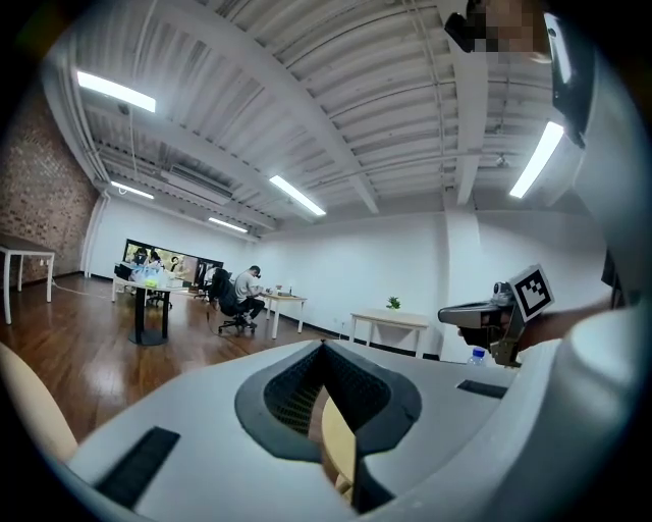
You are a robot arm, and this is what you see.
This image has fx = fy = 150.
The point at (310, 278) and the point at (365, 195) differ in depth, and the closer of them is the point at (365, 195).
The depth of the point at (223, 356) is 5ft.
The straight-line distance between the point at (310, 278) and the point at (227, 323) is 6ft.
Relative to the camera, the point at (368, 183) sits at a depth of 8ft.
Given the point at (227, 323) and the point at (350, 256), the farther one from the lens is the point at (350, 256).
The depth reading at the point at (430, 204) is 8ft.
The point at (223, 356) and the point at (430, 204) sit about 12ft from each other.
